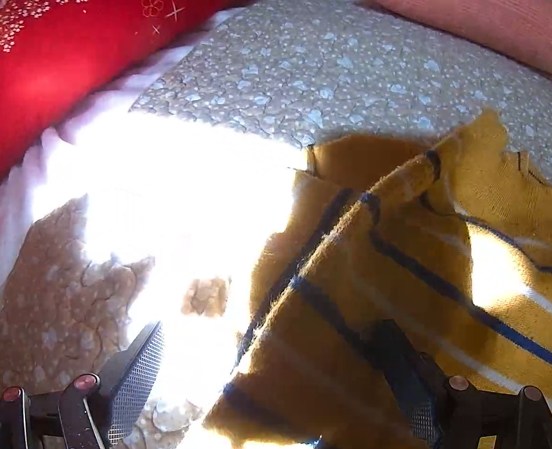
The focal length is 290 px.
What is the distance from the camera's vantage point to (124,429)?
62 mm

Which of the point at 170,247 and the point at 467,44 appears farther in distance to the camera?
the point at 467,44

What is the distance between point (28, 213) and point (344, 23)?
403mm

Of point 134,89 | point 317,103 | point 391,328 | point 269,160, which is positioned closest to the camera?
point 391,328

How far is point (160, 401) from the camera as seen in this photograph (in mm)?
119

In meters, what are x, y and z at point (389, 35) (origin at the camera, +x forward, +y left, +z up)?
(0.274, -0.135, 0.226)

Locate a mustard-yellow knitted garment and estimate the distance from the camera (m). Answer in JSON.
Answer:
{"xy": [489, 294], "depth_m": 0.102}

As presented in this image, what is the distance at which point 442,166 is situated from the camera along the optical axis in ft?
0.357

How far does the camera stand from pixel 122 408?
64 millimetres

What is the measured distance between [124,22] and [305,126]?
0.238m

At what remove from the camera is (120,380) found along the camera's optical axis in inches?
2.67

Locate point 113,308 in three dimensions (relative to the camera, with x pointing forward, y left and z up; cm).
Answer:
(14.6, 9.5, -4.8)

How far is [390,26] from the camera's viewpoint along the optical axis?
0.292m

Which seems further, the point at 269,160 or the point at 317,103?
the point at 317,103

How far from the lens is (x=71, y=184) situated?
7.97 inches

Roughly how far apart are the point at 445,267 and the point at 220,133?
175 mm

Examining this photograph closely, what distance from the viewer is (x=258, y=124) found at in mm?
213

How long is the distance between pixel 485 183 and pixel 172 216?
0.186 m
